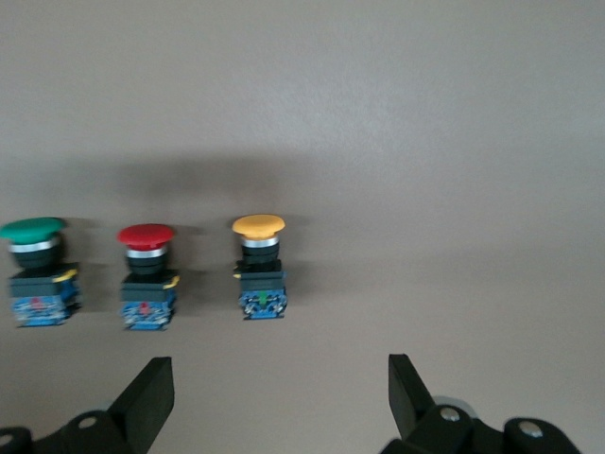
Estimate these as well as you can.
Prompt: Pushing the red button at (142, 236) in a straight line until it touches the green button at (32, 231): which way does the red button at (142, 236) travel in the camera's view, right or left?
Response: left

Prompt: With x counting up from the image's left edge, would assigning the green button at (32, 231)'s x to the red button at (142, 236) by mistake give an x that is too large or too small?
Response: too small

